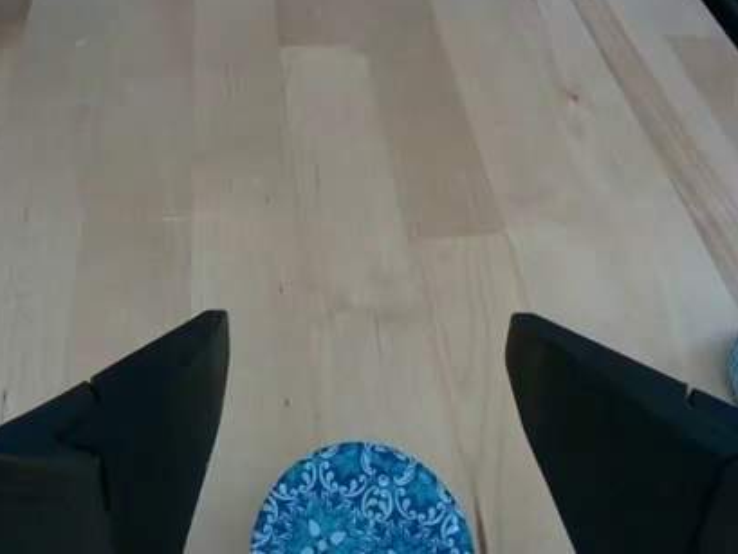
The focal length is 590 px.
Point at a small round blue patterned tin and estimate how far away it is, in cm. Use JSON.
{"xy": [356, 500], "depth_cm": 16.7}
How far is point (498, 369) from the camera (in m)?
0.235
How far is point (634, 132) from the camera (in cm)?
31.4
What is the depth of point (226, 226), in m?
0.263
